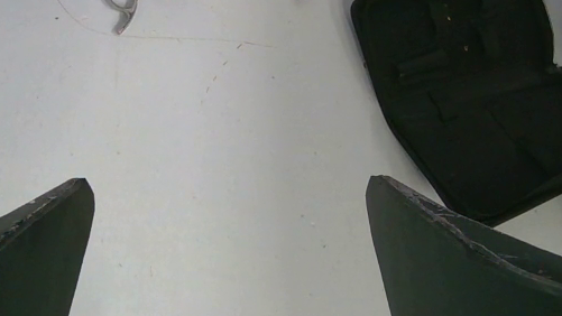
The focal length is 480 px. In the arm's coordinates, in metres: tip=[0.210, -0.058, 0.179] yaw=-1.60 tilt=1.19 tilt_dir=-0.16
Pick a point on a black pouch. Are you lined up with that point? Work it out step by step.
Black pouch: pixel (508, 133)
Where the gripper would land, going straight down: (148, 237)
Gap right in the picture ~ 0.298 m
Gap up in the picture ~ 0.089 m
Picture right, in the arm's axes = (cos(yaw), sin(yaw)) = (cos(-1.60), sin(-1.60)) = (-0.029, -1.000)
Picture up, in the arm's axes = (-sin(yaw), cos(yaw)) = (1.000, -0.029)
Move = gap right * picture right + gap up * picture up = 0.298 * (-0.029, -1.000) + 0.089 * (1.000, -0.029) = (0.080, -0.301) m
Goal = tip + move = (0.210, -0.058) + (0.080, -0.301) = (0.290, -0.359) m
Distance to move = sqrt(0.080**2 + (-0.301)**2) = 0.311 m
Lined up (within 0.02 m)? 0.311 >= 0.02, so no
